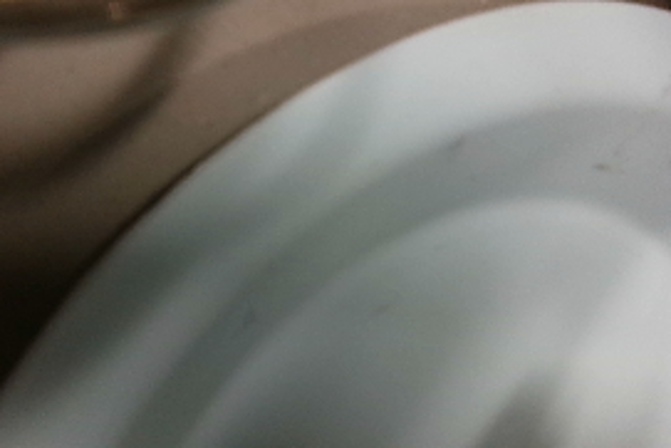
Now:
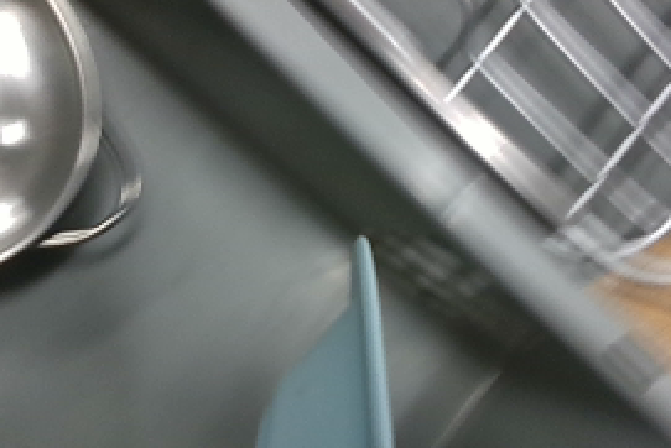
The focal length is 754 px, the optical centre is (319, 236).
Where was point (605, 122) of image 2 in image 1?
out of view
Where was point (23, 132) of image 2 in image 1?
out of view
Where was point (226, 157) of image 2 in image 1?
out of view
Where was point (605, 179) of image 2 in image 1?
out of view
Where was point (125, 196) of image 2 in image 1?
out of view
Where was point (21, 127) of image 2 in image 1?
out of view
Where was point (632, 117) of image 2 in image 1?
out of view
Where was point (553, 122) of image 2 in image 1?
out of view
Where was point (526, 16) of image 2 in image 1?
out of view
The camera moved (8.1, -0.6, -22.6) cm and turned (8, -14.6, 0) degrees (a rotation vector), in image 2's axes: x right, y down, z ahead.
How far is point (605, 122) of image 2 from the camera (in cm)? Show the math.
Match in image 1: out of view, so can't triangulate
Depth ≈ 34.1 cm
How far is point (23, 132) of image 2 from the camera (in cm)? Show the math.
Match in image 1: out of view, so can't triangulate
Depth ≈ 29.0 cm
